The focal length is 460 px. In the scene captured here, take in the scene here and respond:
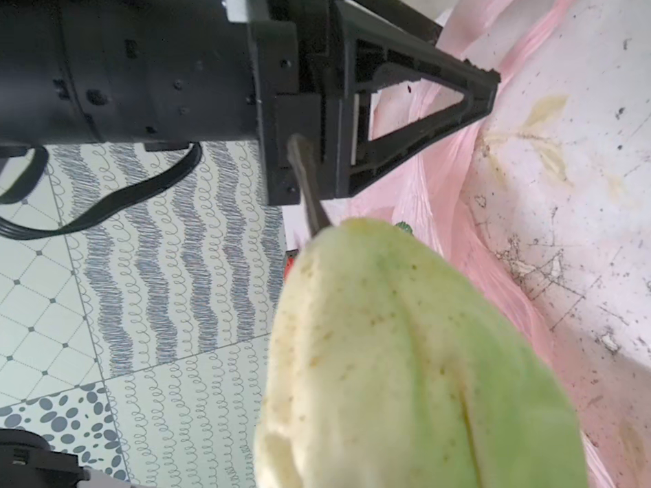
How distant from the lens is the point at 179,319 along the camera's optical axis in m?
0.727

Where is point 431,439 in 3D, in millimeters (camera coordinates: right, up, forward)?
(15, -26, 64)

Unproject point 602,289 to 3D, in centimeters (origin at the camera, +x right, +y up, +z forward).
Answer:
(13.4, -2.0, 20.1)

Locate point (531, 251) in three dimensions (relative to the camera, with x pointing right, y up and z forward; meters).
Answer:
(0.116, -0.004, 0.244)

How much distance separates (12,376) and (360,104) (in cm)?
65.3

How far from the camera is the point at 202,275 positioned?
28.51 inches

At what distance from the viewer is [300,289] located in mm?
81

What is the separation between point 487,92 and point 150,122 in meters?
0.132

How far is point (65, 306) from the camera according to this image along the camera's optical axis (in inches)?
26.34

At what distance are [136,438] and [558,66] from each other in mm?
740

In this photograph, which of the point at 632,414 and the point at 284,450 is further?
the point at 632,414

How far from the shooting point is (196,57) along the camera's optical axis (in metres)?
0.179

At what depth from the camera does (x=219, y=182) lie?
707 millimetres

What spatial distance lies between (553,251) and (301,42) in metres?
0.157

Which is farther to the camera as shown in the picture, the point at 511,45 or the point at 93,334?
the point at 93,334

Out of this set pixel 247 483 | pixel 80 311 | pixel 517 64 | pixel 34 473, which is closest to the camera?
pixel 517 64

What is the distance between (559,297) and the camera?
8.96 inches

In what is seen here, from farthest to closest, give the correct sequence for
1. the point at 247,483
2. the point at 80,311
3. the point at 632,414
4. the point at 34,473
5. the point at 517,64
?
the point at 247,483
the point at 80,311
the point at 34,473
the point at 517,64
the point at 632,414

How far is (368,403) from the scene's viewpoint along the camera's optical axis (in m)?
0.067

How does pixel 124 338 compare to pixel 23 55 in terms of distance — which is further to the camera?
pixel 124 338

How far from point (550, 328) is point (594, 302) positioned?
0.119 ft

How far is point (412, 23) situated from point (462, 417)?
18.3 centimetres

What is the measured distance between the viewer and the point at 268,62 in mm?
159
